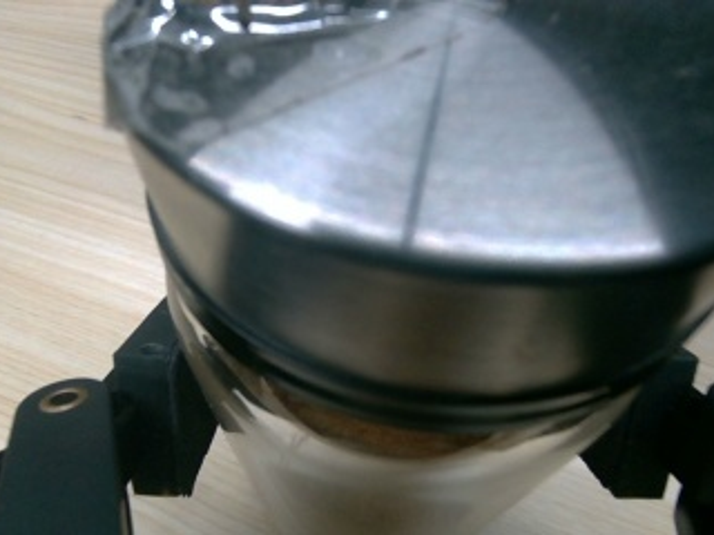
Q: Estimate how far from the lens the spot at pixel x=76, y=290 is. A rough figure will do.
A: Roughly 15 cm.
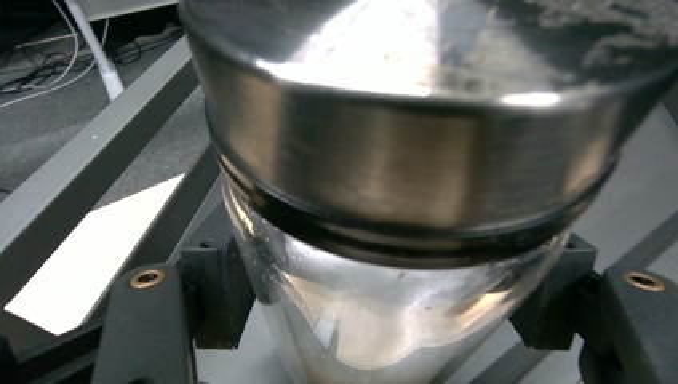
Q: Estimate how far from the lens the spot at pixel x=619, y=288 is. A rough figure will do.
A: Roughly 7 cm.
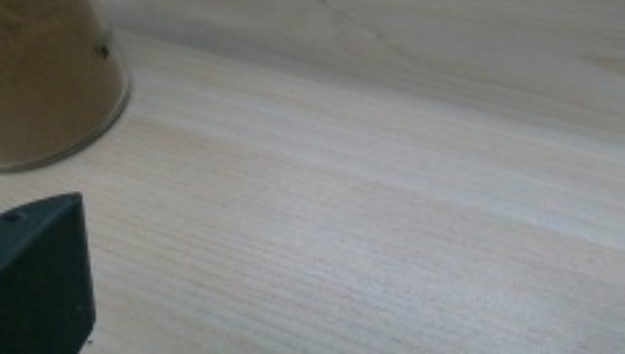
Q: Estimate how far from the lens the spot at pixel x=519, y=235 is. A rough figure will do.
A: Roughly 18 cm.
